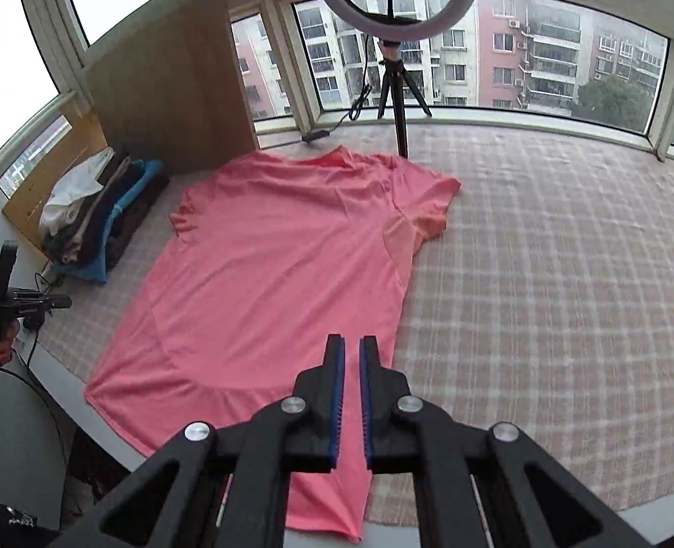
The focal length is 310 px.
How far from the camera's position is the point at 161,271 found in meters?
0.500

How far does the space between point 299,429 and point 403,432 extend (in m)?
0.028

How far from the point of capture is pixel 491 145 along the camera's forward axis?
0.518 meters

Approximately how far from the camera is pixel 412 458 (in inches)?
2.68

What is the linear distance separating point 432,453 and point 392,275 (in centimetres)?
33.7

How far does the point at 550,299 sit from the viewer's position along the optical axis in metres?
0.327

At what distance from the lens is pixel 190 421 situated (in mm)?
337

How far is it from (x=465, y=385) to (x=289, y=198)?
40.6 cm

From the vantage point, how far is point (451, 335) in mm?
339

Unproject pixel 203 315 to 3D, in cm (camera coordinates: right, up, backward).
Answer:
(-19.5, -6.1, -42.7)

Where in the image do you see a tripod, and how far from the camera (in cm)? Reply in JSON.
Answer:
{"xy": [394, 76], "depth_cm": 45.9}

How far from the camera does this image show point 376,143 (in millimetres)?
583

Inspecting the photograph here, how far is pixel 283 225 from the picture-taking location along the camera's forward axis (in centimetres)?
49.2

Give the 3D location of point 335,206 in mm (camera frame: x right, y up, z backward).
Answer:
(-3, 107, -492)

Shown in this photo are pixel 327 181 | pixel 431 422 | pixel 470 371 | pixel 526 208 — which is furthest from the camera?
pixel 327 181

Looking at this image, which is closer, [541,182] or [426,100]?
[541,182]

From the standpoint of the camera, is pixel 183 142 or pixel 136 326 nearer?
pixel 136 326

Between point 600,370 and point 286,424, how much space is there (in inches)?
14.95
